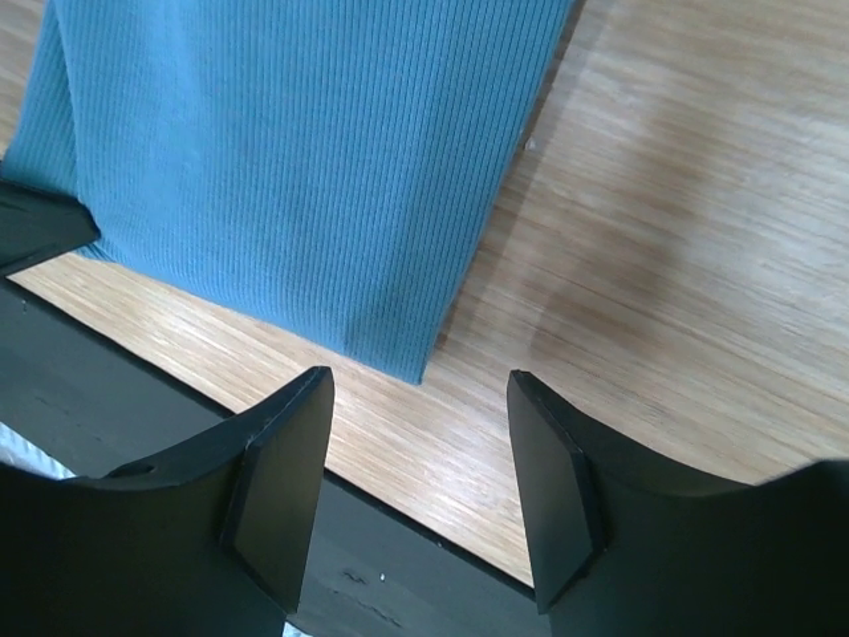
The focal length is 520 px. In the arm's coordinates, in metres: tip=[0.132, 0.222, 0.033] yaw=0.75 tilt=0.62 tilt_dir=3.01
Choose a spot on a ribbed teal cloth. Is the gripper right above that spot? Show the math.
Ribbed teal cloth: pixel (289, 159)
Going straight down, the gripper lands at: (433, 363)
Gap right in the image ≈ -0.040 m
Gap up in the image ≈ 0.058 m
Image right, in the arm's axes = (cos(yaw), sin(yaw)) = (cos(0.75), sin(0.75)) = (0.732, 0.682)
Image up, in the arm's axes = (-sin(yaw), cos(yaw)) = (-0.682, 0.732)
Move = gap right × image right + gap up × image up = -0.040 × (0.732, 0.682) + 0.058 × (-0.682, 0.732) = (-0.069, 0.015) m
Target = tip + move = (0.132, 0.222) + (-0.069, 0.015) = (0.063, 0.237) m
Length of the move = √((-0.069)² + 0.015²) = 0.071 m
Lined up (within 0.02 m)? 0.071 ≥ 0.02, so no
